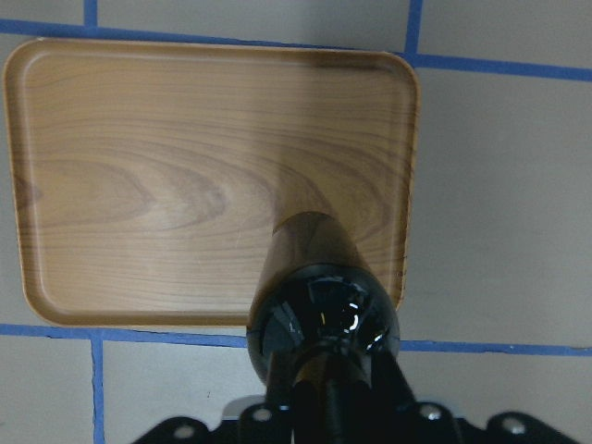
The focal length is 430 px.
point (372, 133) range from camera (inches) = 13
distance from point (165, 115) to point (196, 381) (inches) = 9
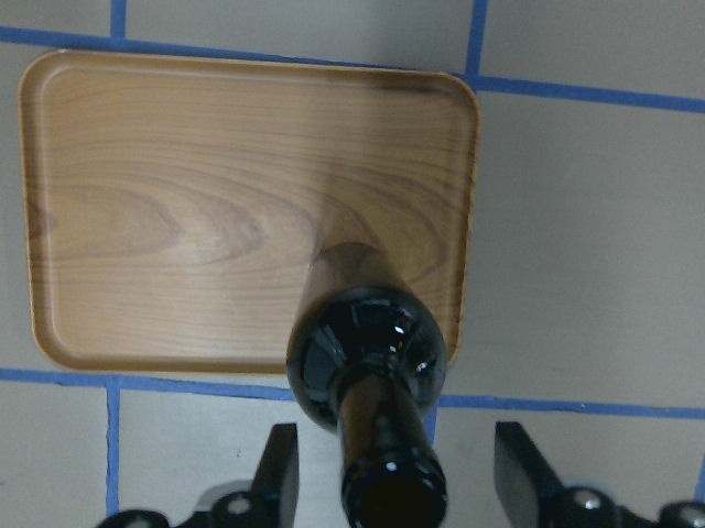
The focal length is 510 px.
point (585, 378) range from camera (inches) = 16
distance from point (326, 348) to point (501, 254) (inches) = 8
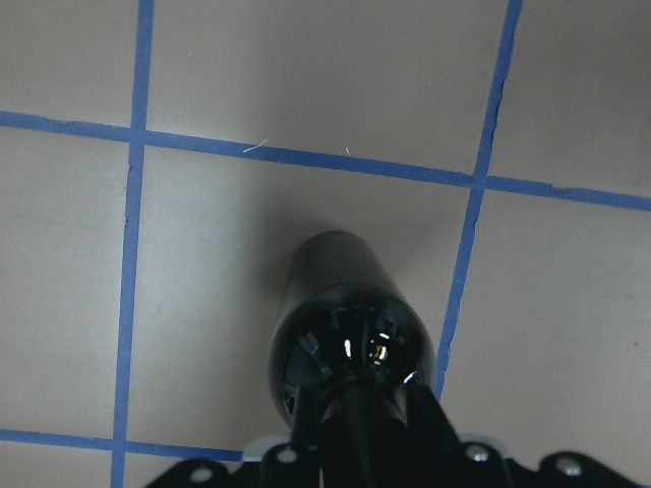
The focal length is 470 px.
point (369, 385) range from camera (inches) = 6
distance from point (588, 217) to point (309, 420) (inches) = 12
